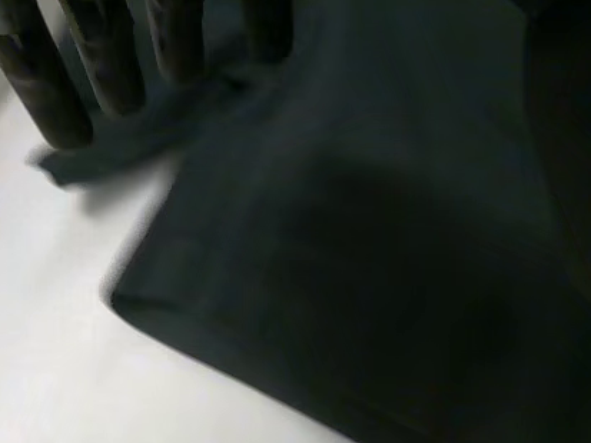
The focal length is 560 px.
How far does point [33, 325] lie from the point of view of this shot?
Options: 0.489 meters | 0.241 meters

0.489 meters

Checking: how far is point [225, 430] from my camera right now?
Options: 1.526 meters | 0.564 meters | 0.343 meters | 0.927 meters

0.343 meters

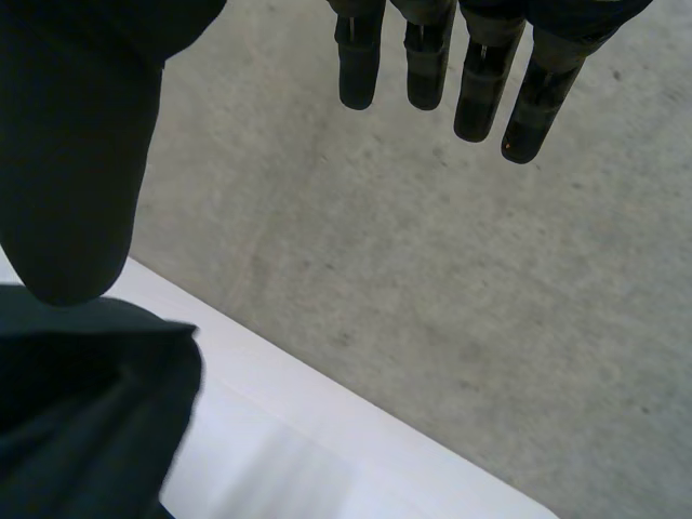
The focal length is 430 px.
How far does point [494, 367] lie from the point of view of this shot?
Options: 0.452 meters | 0.312 meters | 0.655 meters | 0.215 meters

0.655 meters

Checking: how far is point [276, 455] from my camera right now?
Options: 0.243 meters | 0.541 meters | 0.163 meters | 0.362 meters

0.541 meters

